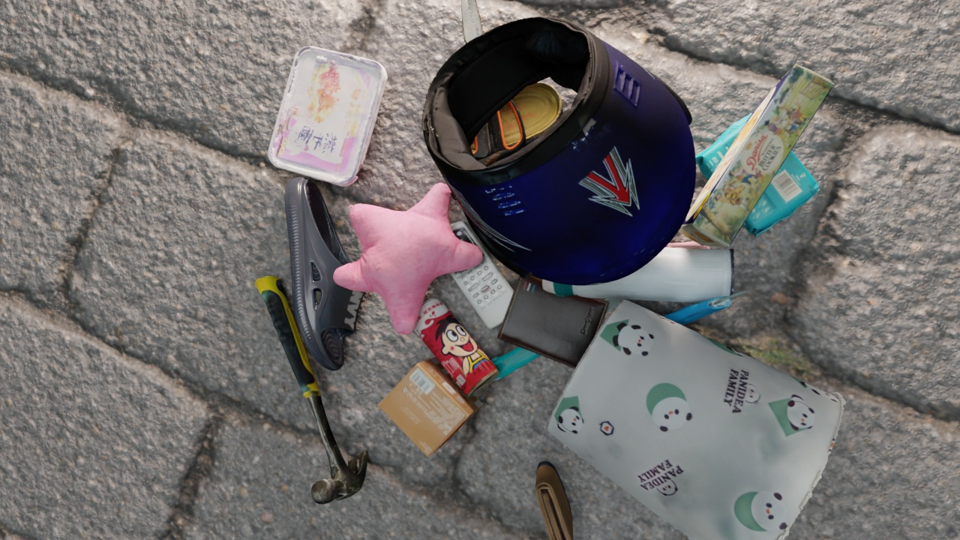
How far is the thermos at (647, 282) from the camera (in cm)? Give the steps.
Opposite edges: (542, 281), (732, 288)
Real size parallel to the image plane ≈ 23.0 cm
Size in pixels = sqrt((732 - 542)^2 + (288 - 281)^2) = 190 px
Focal length ≈ 690 px
Distance from the camera = focal length * real size / size in pixels = 690 * 23.0 / 190 = 83.5 cm
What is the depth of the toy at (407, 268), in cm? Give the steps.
Opposite edges: (447, 186), (346, 288)
Real size parallel to the image plane ≈ 18.8 cm
Size in pixels = sqrt((447 - 346)^2 + (288 - 186)^2) = 144 px
Distance from the camera = focal length * real size / size in pixels = 690 * 18.8 / 144 = 90.1 cm
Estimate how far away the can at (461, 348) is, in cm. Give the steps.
Opposite edges: (422, 305), (485, 385)
Real size parallel to the image plane ≈ 13.5 cm
Size in pixels = sqrt((485 - 422)^2 + (385 - 305)^2) = 102 px
Distance from the camera = focal length * real size / size in pixels = 690 * 13.5 / 102 = 91.3 cm
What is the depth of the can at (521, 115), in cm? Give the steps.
Opposite edges: (478, 157), (556, 90)
Real size parallel to the image plane ≈ 13.7 cm
Size in pixels = sqrt((556 - 478)^2 + (157 - 90)^2) = 103 px
Distance from the camera = focal length * real size / size in pixels = 690 * 13.7 / 103 = 91.8 cm
